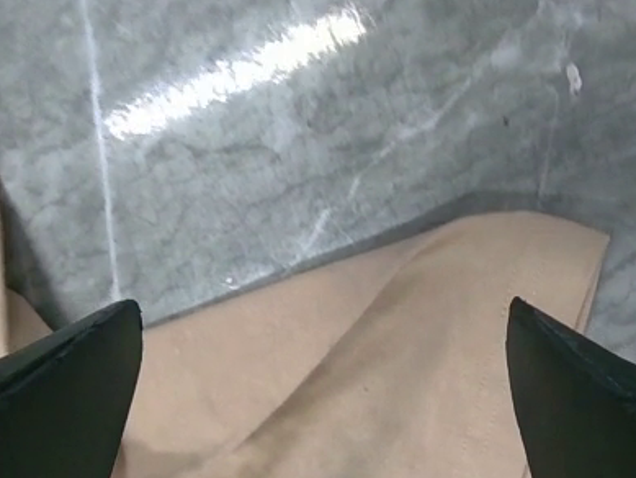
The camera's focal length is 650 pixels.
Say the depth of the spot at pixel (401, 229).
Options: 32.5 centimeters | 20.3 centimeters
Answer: 20.3 centimeters
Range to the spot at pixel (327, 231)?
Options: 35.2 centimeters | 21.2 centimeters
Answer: 21.2 centimeters
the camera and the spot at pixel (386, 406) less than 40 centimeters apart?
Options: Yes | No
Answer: Yes
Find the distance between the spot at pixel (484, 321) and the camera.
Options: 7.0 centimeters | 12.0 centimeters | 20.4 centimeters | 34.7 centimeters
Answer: 20.4 centimeters
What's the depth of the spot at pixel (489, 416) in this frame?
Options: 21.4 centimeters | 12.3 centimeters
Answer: 21.4 centimeters
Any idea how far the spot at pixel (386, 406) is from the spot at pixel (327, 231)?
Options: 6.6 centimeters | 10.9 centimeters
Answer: 6.6 centimeters
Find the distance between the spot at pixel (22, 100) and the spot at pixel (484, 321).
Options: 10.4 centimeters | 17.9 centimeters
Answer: 17.9 centimeters
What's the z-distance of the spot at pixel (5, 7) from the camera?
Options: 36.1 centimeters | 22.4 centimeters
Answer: 22.4 centimeters
